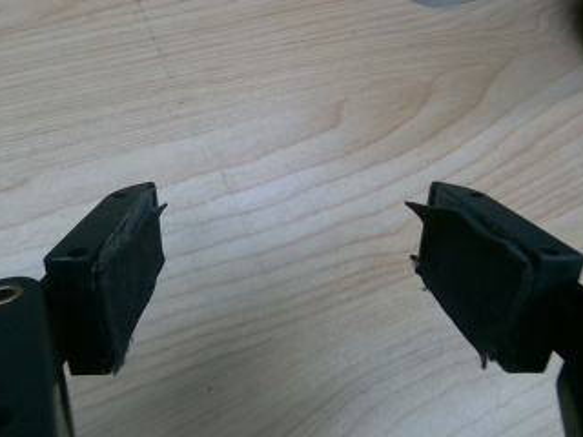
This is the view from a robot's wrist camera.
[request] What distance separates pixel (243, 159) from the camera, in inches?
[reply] Around 6.2 inches.
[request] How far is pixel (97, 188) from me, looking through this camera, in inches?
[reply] 5.4 inches or so.
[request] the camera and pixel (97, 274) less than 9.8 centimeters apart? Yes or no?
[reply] Yes
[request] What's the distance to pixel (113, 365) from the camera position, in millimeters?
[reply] Estimated at 75 millimeters.
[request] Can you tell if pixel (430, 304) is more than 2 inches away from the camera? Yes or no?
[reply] Yes
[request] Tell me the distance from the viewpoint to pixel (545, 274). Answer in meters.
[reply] Roughly 0.073 meters from the viewpoint.
